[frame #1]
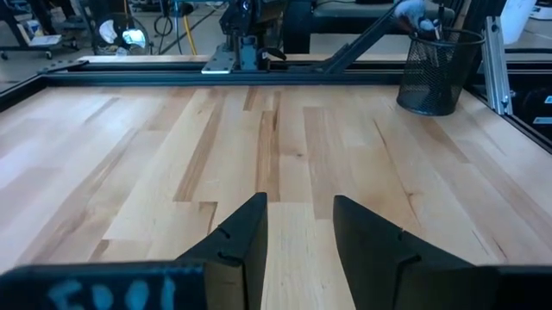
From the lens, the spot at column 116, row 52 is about 270.3 centimeters away.
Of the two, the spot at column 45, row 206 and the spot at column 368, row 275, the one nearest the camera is the spot at column 368, row 275.
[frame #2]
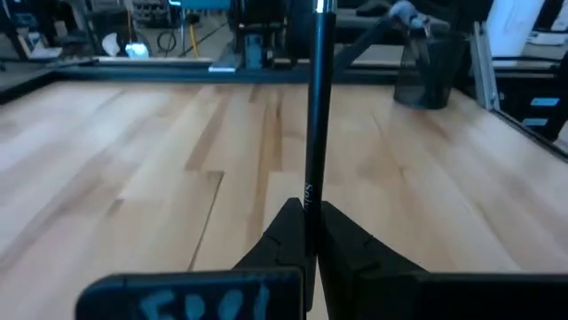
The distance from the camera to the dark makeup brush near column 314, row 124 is 8.3 centimeters.
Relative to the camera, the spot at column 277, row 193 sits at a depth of 26.0 centimeters.
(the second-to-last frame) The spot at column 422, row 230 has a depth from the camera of 23.0 centimeters.
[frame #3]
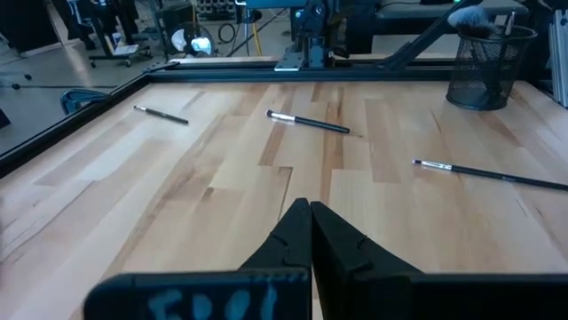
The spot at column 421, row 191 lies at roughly 28.5 centimeters from the camera.
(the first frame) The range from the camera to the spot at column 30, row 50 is 321.6 centimeters.
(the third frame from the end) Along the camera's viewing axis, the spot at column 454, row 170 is 29.1 centimeters out.
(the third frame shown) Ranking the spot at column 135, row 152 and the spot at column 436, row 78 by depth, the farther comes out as the spot at column 436, row 78.
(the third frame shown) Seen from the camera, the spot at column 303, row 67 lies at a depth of 56.1 centimeters.
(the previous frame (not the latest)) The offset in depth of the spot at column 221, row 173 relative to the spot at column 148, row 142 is -5.0 centimeters.
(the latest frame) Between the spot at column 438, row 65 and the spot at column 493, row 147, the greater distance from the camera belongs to the spot at column 438, row 65.
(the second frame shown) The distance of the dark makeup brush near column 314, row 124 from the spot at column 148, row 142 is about 30.4 centimeters.
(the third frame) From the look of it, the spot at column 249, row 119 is 44.2 centimeters from the camera.
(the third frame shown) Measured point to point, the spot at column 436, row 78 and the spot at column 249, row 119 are 34.6 centimeters apart.
